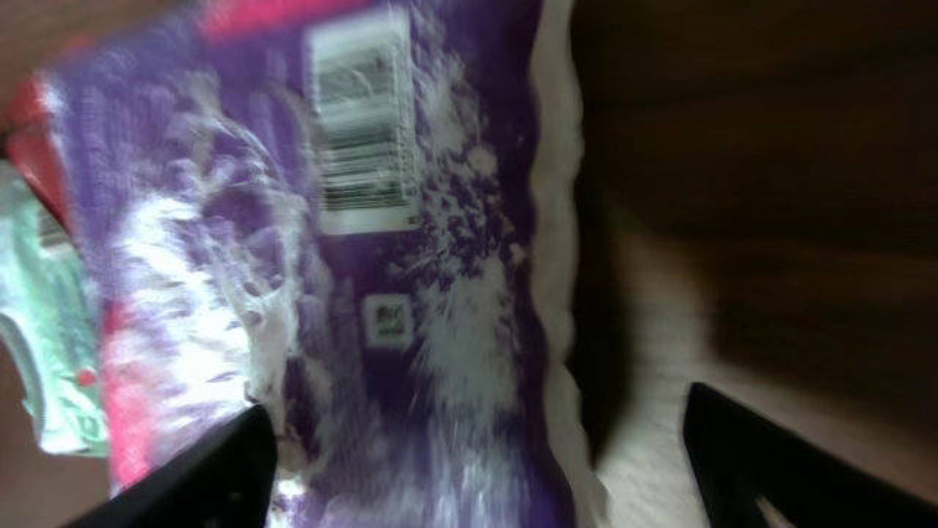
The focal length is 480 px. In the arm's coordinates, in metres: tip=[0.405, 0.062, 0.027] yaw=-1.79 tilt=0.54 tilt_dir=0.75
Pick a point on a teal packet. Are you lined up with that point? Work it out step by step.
Teal packet: at (47, 317)
Where the gripper would land: (463, 436)
Error right in the image ≈ -0.156 m
Error up in the image ≈ 0.006 m
Image right, in the arm's axes = (cos(yaw), sin(yaw)) = (cos(-1.79), sin(-1.79)) = (-0.217, -0.976)
Image up, in the arm's axes = (-sin(yaw), cos(yaw)) = (0.976, -0.217)
Move = error right * image right + error up * image up = -0.156 * (-0.217, -0.976) + 0.006 * (0.976, -0.217) = (0.040, 0.151) m
New position = tip + move = (0.405, 0.062) + (0.040, 0.151) = (0.445, 0.213) m
Length of the move = sqrt(0.040^2 + 0.151^2) = 0.156 m
Lined up (within 0.02 m)? 0.156 >= 0.02, so no
